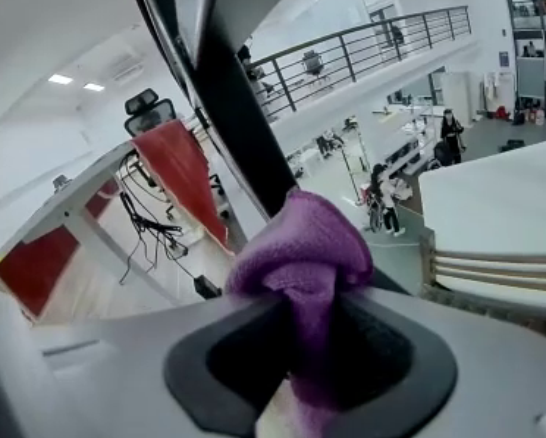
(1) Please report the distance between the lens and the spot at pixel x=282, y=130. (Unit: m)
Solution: 2.722
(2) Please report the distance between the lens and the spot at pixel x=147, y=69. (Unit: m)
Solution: 5.518
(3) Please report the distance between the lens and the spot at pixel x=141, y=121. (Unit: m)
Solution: 1.794
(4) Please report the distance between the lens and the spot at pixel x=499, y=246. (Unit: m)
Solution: 1.338
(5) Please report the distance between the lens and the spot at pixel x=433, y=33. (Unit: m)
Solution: 2.940
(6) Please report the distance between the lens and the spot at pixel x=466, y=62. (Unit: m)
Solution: 3.760
